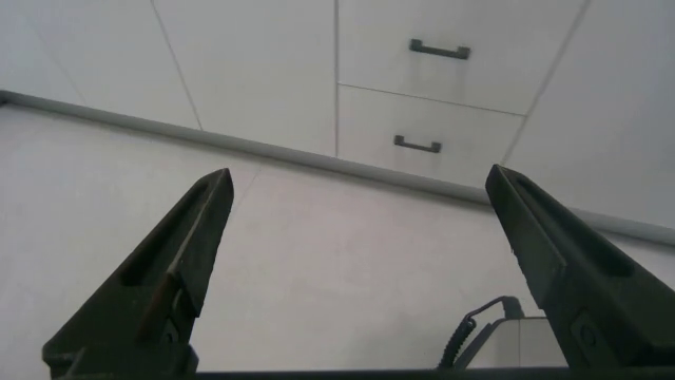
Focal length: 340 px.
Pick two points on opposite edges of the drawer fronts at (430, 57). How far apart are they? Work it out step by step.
Physical span ≈ 34.2 cm
Opposite edges: (340, 57), (553, 57)
Span in pixels = 553 − 340 = 213 px
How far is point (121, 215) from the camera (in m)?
0.828
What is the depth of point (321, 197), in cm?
85.0
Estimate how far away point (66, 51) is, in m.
0.802
